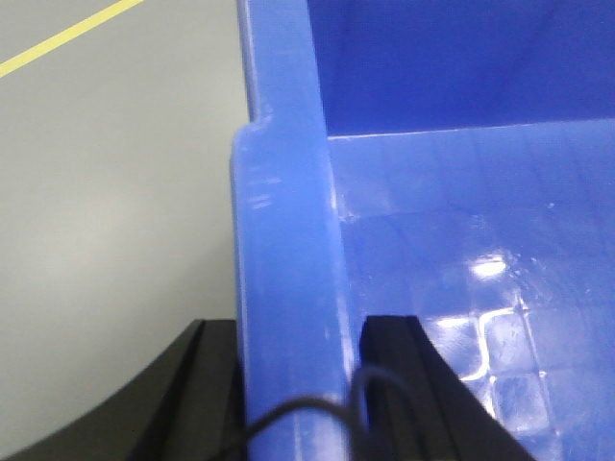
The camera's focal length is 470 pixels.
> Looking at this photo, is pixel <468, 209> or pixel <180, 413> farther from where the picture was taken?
pixel <468, 209>
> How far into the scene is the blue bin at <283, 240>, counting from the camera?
around 9.1 cm
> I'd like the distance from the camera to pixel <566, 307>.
around 27.6 cm
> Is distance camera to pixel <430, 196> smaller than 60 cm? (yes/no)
yes
